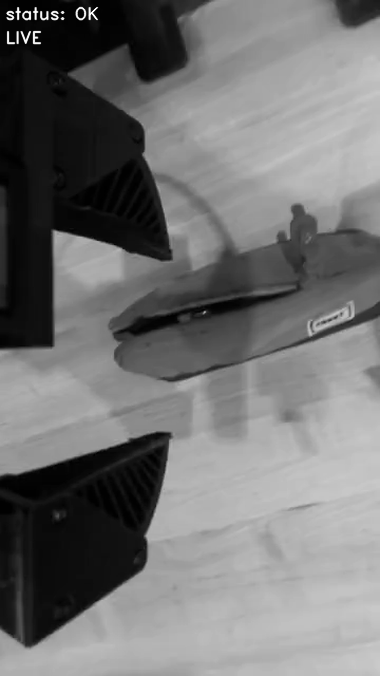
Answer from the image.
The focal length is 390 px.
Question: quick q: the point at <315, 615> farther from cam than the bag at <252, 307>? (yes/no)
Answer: Yes

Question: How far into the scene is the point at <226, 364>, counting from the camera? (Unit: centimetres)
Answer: 35.2cm

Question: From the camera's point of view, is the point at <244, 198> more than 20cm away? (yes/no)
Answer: Yes

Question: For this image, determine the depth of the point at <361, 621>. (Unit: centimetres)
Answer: 35.6cm

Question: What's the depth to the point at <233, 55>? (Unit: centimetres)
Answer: 33.3cm

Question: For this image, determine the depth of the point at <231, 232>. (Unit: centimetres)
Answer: 34.6cm

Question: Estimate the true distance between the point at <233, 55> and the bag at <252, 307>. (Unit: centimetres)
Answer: 23.8cm

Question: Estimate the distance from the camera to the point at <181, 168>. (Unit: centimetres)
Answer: 34.9cm

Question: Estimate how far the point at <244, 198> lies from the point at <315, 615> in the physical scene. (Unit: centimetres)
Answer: 39.1cm

